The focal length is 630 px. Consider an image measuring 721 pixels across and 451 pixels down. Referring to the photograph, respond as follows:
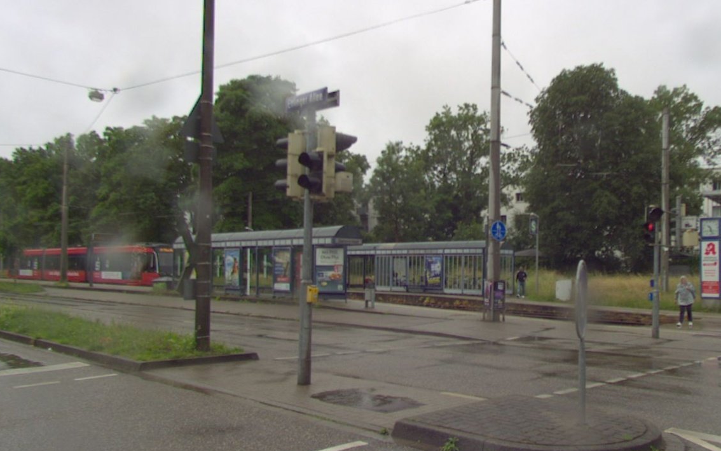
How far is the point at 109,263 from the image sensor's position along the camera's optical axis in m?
54.6

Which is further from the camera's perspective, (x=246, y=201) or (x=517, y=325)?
(x=246, y=201)

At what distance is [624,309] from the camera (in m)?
27.1

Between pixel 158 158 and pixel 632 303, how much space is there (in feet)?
182

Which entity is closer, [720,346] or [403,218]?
[720,346]

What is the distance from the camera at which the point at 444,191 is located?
72.7 metres

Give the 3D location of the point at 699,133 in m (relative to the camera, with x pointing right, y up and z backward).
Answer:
(32.10, 8.47, -57.84)

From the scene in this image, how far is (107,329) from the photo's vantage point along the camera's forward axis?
13113mm

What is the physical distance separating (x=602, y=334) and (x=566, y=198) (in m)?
36.5

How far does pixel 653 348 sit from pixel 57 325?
42.8ft

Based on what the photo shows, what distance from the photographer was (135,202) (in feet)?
219

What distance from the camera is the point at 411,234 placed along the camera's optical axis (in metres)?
62.4

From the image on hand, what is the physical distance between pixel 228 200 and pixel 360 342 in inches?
1764

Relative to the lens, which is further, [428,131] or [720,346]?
[428,131]

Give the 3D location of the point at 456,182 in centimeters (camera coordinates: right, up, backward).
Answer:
(1131, 485, -7408)

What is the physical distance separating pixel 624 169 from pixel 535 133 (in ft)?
31.3

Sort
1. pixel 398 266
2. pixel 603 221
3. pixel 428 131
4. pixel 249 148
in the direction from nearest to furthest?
pixel 398 266 → pixel 603 221 → pixel 249 148 → pixel 428 131

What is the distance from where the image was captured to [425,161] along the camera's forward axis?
77719 mm

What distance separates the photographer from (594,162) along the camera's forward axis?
161 ft

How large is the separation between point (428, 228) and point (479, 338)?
183 ft

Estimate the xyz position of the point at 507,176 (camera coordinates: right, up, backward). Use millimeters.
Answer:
(17770, 5748, -75439)

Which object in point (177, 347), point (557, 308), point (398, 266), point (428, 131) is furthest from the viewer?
point (428, 131)

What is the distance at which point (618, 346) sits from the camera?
14.1 metres
